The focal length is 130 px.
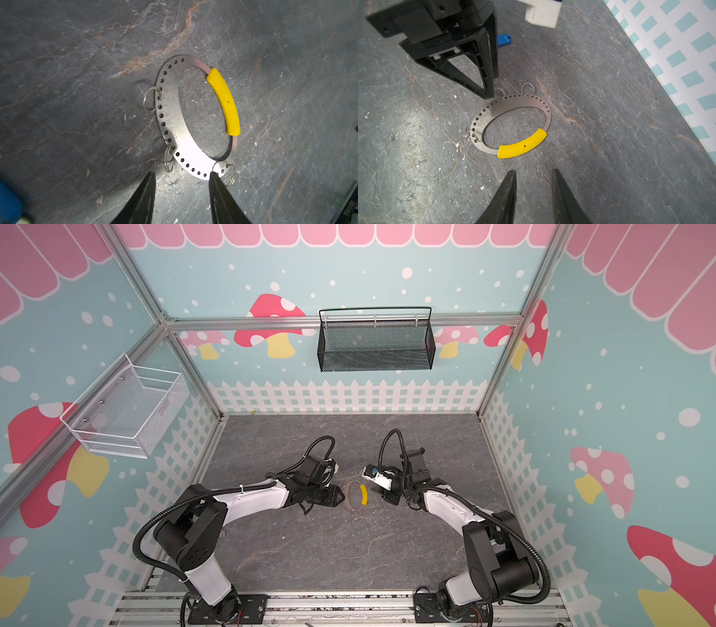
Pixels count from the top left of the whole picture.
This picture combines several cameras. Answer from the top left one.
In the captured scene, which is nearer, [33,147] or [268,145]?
[33,147]

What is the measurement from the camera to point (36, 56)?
0.297 feet

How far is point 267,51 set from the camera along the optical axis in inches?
7.34

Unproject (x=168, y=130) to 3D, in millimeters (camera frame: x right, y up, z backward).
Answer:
(-13, -21, -126)

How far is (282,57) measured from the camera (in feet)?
0.655

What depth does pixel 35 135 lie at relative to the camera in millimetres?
90

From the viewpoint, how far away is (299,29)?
219 mm

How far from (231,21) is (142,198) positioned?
0.196m

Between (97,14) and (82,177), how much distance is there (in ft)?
0.411

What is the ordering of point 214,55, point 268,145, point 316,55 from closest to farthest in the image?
point 214,55 → point 268,145 → point 316,55

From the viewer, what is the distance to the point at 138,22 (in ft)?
0.385

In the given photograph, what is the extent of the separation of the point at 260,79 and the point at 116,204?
0.217m

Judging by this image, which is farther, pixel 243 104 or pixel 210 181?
pixel 243 104

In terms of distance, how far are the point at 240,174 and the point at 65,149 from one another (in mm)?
185

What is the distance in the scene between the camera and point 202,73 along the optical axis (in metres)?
0.143

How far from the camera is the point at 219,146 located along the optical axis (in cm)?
15.0

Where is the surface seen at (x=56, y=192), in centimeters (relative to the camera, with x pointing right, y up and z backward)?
(-9.3, -5.9, -9.4)
